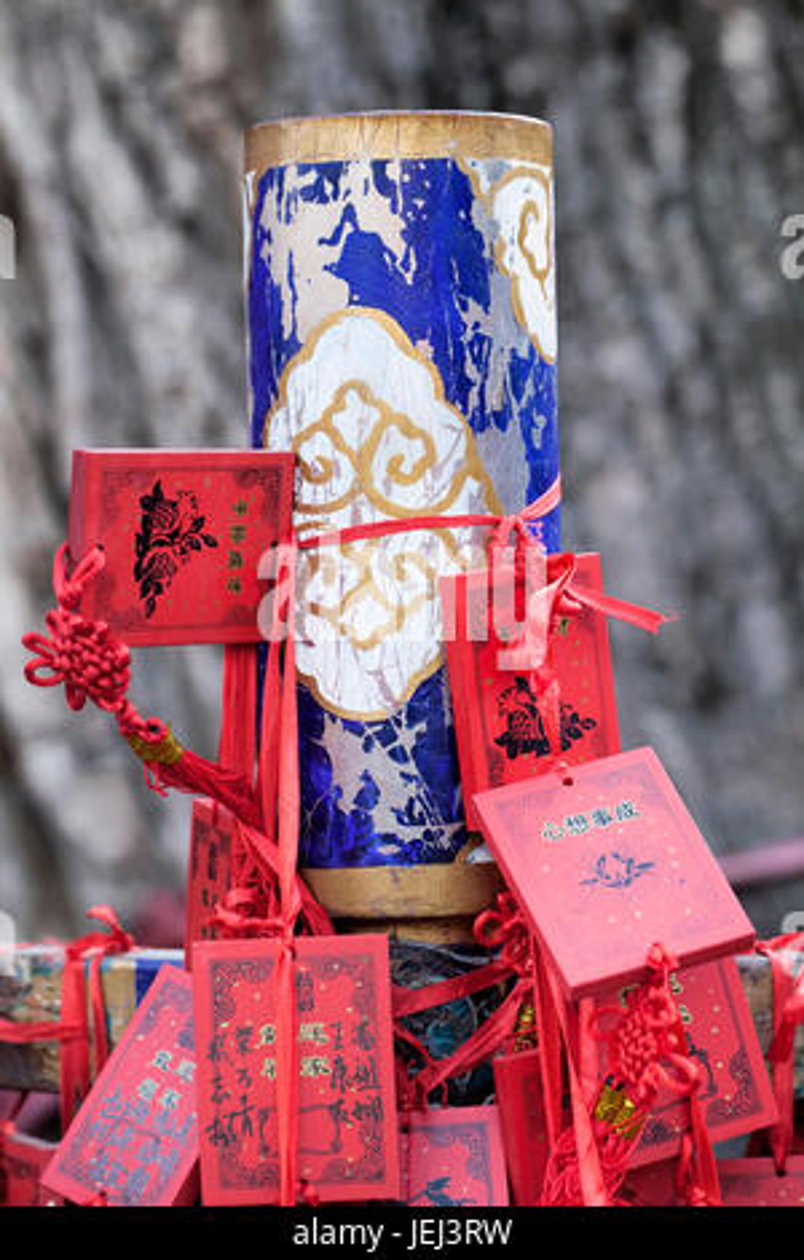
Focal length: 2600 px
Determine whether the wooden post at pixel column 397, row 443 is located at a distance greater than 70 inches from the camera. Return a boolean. false
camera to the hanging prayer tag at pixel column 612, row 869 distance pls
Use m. Roughly 1.021 meters.
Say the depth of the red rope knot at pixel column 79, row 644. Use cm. About 102.8 centimeters from the camera.
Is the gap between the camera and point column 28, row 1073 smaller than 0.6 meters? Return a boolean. false
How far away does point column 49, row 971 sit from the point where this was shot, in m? It's 1.154 meters away.
